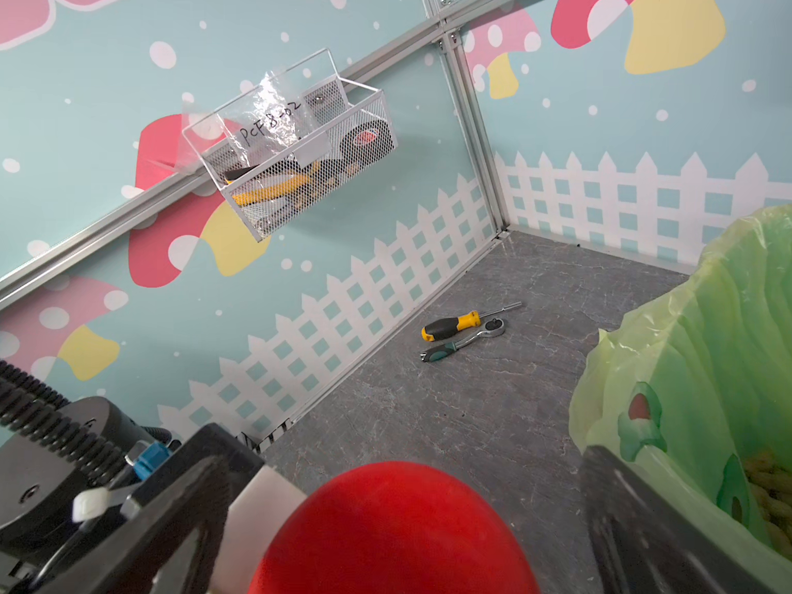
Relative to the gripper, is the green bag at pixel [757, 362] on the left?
Nope.
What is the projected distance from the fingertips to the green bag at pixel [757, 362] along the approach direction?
117 mm.
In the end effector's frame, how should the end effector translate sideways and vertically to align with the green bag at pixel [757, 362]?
Right: 229 mm, then down: 51 mm.
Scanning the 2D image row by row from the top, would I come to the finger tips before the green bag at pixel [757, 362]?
Nope.
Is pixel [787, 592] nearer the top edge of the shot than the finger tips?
Nope.
